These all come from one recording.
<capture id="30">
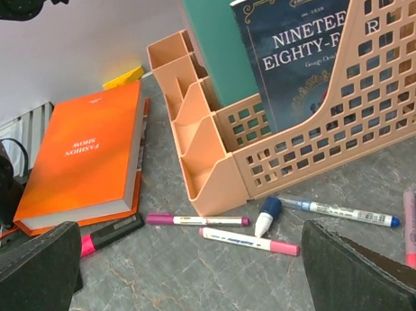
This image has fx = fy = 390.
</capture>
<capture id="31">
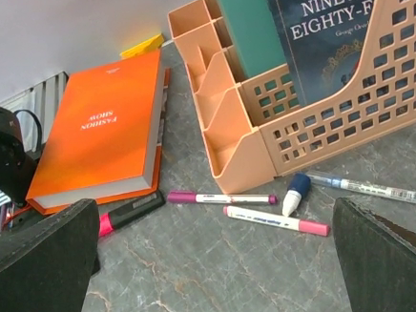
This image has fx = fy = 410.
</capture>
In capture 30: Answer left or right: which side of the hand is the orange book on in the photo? Left.
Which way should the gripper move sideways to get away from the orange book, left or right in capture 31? Right.
